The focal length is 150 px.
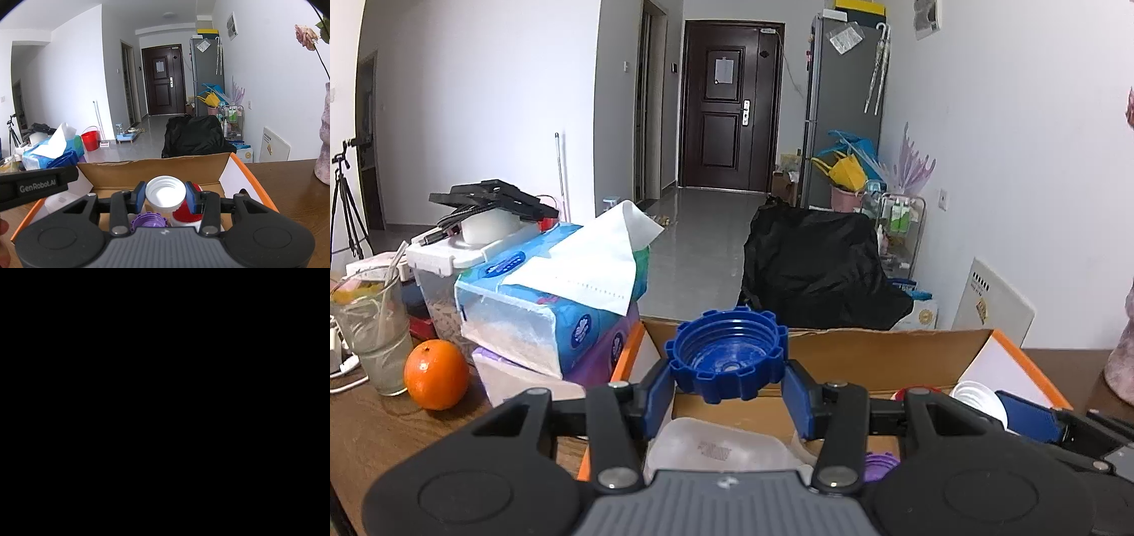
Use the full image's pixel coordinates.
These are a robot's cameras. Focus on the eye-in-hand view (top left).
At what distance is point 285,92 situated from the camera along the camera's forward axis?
726 mm

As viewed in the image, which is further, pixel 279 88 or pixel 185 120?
pixel 185 120

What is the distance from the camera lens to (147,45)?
3.71 meters

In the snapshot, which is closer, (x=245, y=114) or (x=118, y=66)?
(x=245, y=114)

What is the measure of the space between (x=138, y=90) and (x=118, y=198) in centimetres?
400.7

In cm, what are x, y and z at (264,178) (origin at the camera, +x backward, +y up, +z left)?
(-29.2, -6.7, -22.3)

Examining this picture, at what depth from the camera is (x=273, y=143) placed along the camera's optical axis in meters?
0.95

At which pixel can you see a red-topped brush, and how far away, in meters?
(186,217), 0.166 meters

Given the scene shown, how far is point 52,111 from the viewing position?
2545 millimetres

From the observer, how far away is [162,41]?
11.872 ft

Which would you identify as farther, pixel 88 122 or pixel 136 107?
pixel 136 107

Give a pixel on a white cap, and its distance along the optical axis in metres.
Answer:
[165, 194], 0.133 metres

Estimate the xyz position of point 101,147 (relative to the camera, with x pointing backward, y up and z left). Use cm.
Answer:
(-264.8, 2.9, 118.5)

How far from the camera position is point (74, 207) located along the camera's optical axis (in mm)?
71

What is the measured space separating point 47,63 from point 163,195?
12.023ft

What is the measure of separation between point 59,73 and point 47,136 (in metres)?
2.95

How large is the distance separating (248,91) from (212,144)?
783 millimetres

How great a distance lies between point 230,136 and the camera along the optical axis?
1.73 metres

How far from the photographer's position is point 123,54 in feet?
9.91
